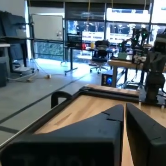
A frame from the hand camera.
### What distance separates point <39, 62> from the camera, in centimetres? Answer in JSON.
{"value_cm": 514.4}

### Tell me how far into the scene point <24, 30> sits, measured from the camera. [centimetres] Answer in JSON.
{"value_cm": 472.6}

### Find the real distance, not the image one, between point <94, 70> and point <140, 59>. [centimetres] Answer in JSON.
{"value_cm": 410.7}

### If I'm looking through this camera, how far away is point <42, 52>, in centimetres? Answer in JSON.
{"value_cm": 509.2}

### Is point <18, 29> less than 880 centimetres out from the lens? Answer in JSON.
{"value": true}

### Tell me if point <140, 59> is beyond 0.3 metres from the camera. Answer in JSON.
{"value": true}

